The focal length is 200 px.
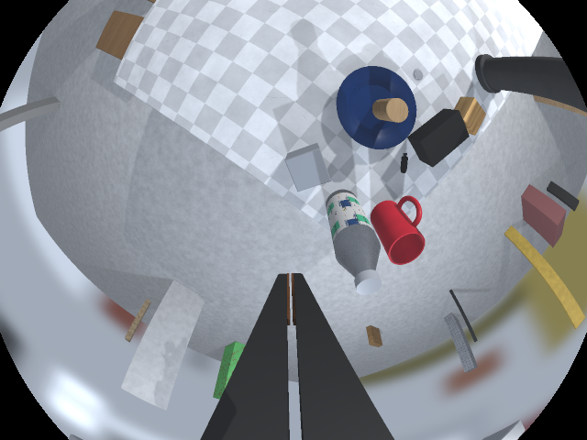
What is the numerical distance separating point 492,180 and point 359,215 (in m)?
1.79

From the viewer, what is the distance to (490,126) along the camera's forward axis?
0.80 meters

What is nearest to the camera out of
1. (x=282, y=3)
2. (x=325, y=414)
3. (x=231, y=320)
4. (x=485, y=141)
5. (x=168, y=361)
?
(x=325, y=414)

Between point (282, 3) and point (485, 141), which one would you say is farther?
point (485, 141)

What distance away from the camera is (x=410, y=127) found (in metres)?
0.27

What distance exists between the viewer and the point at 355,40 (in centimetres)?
21.2

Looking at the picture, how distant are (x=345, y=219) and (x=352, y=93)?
0.20 m

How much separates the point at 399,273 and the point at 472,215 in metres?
0.87

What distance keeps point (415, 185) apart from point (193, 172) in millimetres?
1248

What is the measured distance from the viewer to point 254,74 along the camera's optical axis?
0.26 meters

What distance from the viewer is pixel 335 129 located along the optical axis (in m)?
0.30

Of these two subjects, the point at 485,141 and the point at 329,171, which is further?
the point at 485,141

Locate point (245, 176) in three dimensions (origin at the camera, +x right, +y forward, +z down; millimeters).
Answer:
(-298, 1164, -269)

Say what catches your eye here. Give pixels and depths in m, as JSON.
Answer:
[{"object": "cylinder", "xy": [391, 110], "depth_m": 0.218}, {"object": "block", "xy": [307, 167], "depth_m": 0.283}, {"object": "coin", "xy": [418, 74], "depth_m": 0.226}, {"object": "bottle", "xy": [354, 240], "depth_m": 0.232}, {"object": "plug", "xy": [404, 163], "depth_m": 0.312}, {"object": "plate", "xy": [361, 104], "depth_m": 0.269}]

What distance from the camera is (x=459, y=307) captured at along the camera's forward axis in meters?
1.47

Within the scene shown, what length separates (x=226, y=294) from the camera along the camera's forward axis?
1810 millimetres

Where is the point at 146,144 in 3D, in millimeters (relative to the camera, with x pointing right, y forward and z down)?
(-1049, 1043, -539)

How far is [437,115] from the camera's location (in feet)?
0.83
